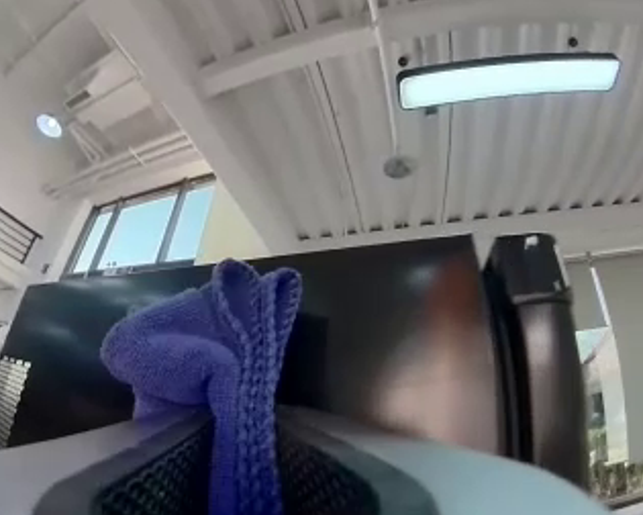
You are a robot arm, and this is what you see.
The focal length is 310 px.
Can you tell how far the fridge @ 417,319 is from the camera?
Its depth is about 11.7 centimeters.
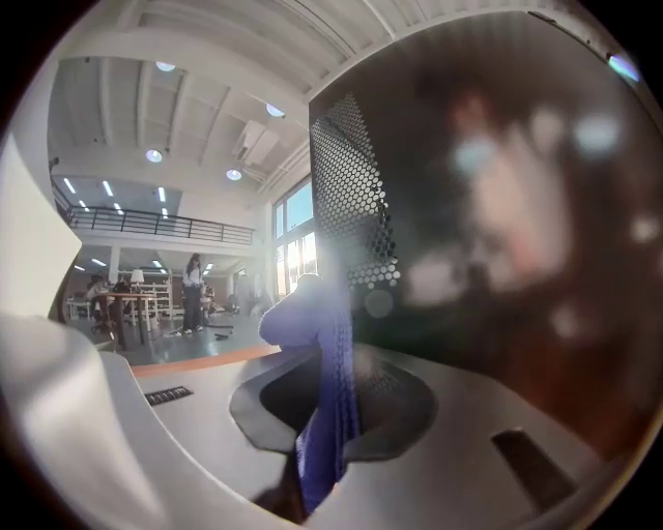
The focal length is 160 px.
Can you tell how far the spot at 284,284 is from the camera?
Its depth is about 551.7 centimeters.
